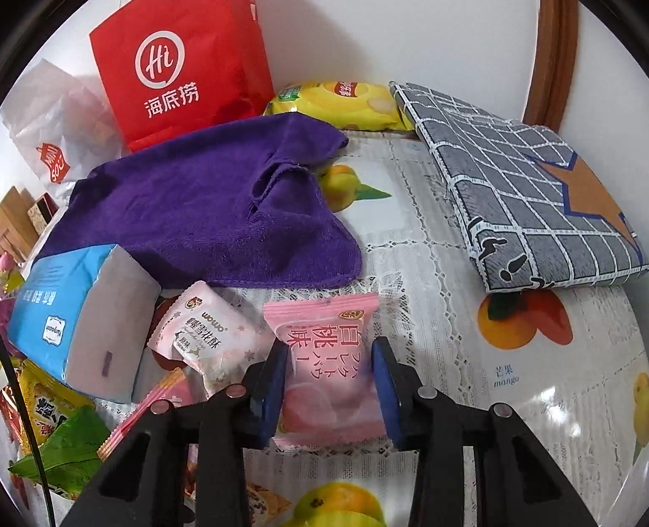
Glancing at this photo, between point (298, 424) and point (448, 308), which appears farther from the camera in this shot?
point (448, 308)

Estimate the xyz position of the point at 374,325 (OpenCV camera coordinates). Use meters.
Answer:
(0.026, 0.033, 0.131)

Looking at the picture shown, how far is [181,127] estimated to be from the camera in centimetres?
27.5

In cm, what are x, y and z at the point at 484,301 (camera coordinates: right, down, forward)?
(9.5, 2.1, 13.2)

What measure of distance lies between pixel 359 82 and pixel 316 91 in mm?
103

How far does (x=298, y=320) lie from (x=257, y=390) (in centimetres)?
4.8

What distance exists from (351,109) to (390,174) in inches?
4.91

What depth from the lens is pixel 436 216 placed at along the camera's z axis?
181mm

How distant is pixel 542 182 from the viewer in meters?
0.186

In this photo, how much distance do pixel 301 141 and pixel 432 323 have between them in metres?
0.191

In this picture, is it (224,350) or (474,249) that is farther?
(474,249)

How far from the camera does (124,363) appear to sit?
0.363ft

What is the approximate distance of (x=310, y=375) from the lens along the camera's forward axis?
4.12 inches

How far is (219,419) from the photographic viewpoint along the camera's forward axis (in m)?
0.060

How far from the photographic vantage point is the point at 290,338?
114 millimetres

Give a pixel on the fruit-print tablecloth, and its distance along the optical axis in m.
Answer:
[515, 370], 0.103 m

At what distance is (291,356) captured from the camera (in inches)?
4.29

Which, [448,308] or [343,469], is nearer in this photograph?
[343,469]
